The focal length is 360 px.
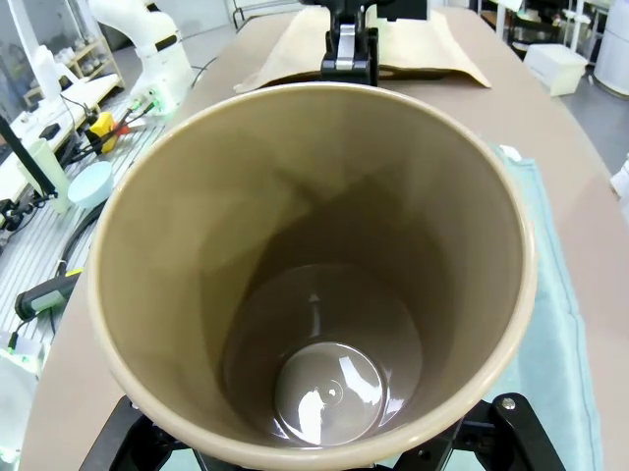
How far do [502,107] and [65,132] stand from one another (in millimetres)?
1043

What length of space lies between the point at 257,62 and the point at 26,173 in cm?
51.4

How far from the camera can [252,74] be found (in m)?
0.564

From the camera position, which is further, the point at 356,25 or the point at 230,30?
the point at 230,30

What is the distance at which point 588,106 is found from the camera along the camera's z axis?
6.042 ft

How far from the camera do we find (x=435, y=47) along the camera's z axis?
0.523 metres

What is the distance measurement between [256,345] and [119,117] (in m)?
1.004

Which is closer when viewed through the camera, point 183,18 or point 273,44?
point 273,44

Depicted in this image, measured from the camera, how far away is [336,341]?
16.2 cm

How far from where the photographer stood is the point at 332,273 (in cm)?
16.2

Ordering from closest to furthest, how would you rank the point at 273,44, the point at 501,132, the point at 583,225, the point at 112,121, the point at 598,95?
1. the point at 583,225
2. the point at 501,132
3. the point at 273,44
4. the point at 112,121
5. the point at 598,95

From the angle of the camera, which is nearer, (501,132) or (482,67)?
(501,132)

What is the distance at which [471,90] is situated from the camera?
0.447 m

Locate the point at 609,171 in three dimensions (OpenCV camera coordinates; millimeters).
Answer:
(1618, -412, 1448)

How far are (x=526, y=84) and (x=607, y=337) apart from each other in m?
0.419

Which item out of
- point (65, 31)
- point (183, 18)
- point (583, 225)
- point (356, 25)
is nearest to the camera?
point (356, 25)

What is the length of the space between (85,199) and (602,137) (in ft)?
8.318

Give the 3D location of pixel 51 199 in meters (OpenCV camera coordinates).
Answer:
(-0.538, -0.094, 0.580)

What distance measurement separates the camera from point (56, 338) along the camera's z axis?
0.942ft

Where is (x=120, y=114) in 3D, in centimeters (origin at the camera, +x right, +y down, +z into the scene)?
(-57.5, -38.8, 88.9)

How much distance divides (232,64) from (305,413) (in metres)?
0.650

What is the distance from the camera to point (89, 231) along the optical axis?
1.946ft

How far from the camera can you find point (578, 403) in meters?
0.190
